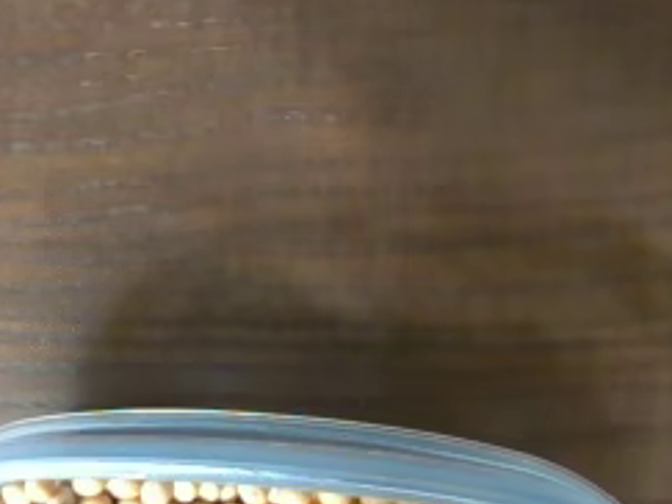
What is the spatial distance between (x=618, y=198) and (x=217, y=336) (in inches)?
4.14

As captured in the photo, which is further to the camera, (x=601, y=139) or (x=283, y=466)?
(x=601, y=139)

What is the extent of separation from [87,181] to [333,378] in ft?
0.267

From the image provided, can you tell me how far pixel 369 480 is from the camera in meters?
0.162

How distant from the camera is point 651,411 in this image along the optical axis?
0.228m

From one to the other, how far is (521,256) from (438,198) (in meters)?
0.025

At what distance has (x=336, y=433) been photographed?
0.548 ft

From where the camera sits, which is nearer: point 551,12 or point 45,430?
point 45,430

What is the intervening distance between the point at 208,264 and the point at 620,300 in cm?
10.3

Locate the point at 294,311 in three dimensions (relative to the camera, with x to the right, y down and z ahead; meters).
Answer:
(-0.011, 0.016, 0.230)

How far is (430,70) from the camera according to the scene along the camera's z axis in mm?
230

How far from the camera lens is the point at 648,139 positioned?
229 millimetres

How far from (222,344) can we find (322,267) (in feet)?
0.107

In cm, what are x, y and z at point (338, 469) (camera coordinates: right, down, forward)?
(0.0, 4.0, 16.3)

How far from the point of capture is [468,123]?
0.230 m

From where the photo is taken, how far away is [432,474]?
0.529ft

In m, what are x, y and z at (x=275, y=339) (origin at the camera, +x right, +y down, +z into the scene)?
(-0.016, 0.023, 0.230)

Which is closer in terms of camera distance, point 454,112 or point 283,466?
point 283,466

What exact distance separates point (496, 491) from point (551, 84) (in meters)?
0.111

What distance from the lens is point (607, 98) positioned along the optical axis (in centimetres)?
22.9

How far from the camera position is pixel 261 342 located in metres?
0.230
